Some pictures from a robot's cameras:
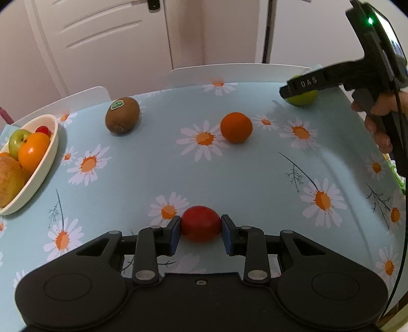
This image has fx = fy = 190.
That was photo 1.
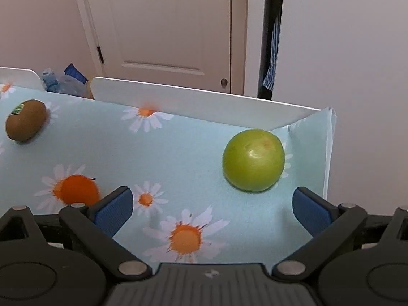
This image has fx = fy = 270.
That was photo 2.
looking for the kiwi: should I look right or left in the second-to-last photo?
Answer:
left
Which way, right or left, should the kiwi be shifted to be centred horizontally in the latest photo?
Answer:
right
